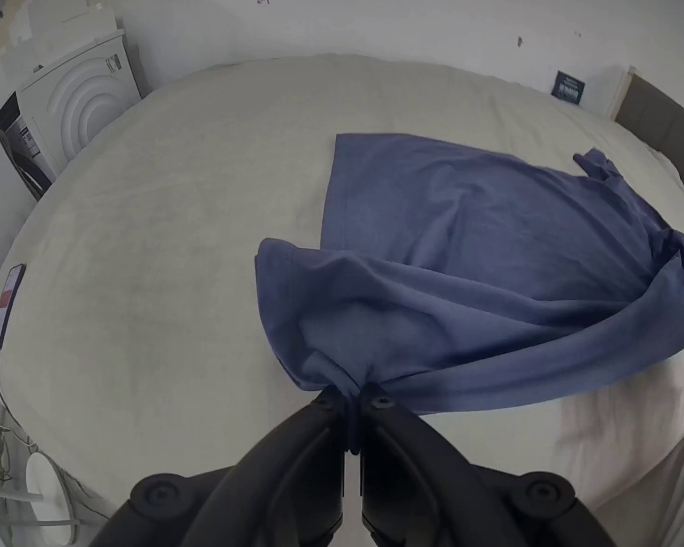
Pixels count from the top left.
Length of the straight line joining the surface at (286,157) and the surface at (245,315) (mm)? ~214 mm
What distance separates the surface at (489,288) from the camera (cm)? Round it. About 19 cm from the camera.
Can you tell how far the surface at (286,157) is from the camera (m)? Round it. The depth is 0.31 m.
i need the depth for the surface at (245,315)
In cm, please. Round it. Somewhere near 20 cm.
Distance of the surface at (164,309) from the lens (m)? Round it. Estimated at 0.20 m.
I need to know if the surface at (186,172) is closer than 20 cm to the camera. No
